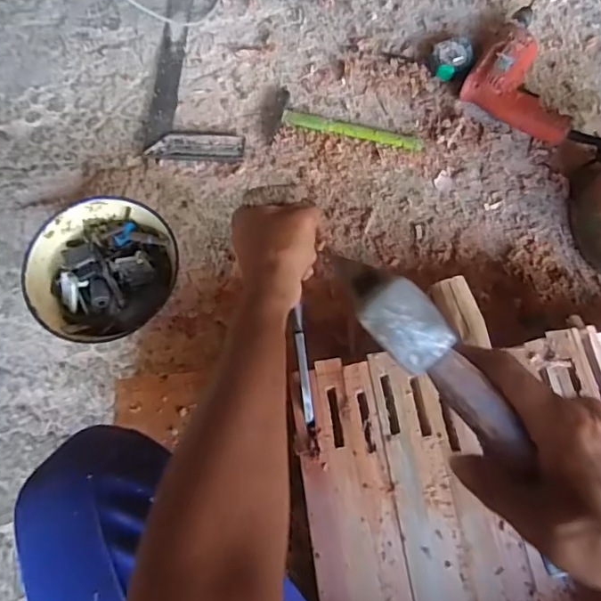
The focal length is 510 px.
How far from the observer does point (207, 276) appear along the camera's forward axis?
72.4 centimetres

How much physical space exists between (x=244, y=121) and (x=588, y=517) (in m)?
0.688

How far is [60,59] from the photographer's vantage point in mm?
803

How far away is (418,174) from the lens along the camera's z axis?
753 millimetres

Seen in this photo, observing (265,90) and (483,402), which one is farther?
(265,90)

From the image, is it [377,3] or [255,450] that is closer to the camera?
[255,450]

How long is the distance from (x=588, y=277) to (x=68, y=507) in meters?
0.690

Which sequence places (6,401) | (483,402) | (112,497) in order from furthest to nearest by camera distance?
(6,401) > (112,497) > (483,402)

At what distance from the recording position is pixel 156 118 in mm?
769

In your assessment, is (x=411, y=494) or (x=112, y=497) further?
(x=411, y=494)

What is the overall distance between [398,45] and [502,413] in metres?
0.716

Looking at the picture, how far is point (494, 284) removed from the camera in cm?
72.1

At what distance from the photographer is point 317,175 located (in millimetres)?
757

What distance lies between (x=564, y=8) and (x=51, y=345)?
979 millimetres

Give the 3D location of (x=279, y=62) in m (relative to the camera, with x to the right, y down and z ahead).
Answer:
(-0.036, -0.398, 0.801)

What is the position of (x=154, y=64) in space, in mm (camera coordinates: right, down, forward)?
(-243, -396, 803)

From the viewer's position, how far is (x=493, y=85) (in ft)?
2.397

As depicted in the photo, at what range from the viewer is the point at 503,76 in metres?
0.725

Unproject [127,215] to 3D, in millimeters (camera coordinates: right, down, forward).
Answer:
(-229, -118, 670)

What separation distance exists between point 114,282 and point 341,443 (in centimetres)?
34.8

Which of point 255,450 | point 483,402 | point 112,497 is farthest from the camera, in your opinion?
point 112,497

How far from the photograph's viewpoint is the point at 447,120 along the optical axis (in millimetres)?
763

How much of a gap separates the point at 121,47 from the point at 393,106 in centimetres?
46.8
